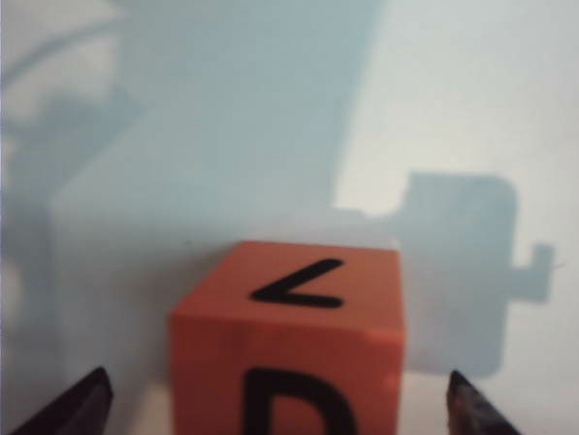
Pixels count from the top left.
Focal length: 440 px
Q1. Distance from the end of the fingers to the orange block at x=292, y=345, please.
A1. roughly 12 millimetres

